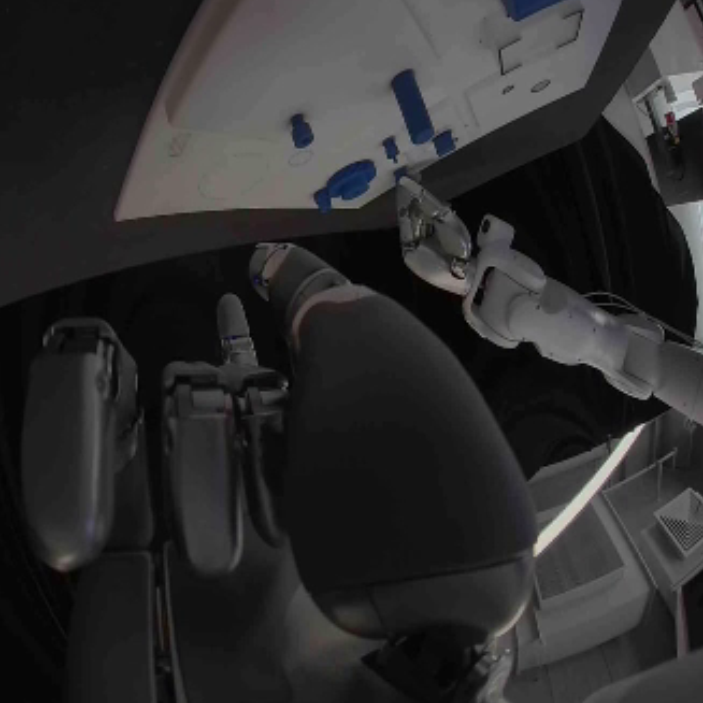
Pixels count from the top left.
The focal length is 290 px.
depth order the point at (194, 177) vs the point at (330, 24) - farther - the point at (194, 177)
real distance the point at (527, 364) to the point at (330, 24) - 110.8 centimetres
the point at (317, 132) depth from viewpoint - 18.0 centimetres
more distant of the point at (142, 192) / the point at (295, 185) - the point at (295, 185)
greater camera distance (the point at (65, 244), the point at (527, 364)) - the point at (527, 364)
